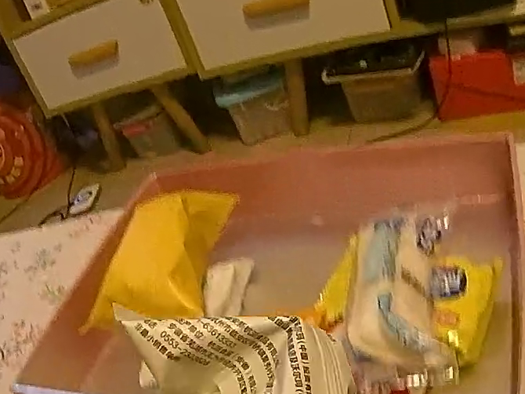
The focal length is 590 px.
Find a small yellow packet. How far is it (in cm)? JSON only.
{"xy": [156, 270], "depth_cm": 29.8}
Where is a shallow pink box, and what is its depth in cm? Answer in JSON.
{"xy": [304, 199], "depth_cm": 38.3}
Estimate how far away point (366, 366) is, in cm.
22.4
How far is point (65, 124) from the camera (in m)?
1.296
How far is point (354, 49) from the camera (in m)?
1.013
